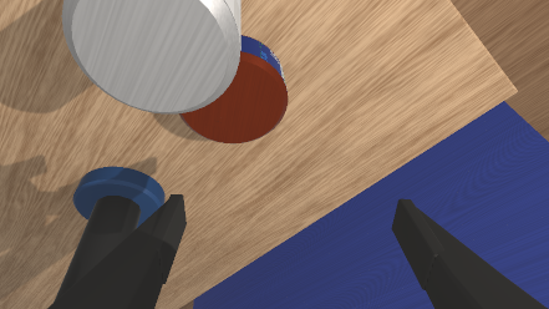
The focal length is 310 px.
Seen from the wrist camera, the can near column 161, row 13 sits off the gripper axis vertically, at 7.6cm up.
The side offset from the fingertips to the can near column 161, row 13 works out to 3.9cm to the left.
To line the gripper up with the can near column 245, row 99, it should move 2.6cm to the left and 0.9cm up.
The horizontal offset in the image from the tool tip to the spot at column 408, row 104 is 12.0cm to the right.
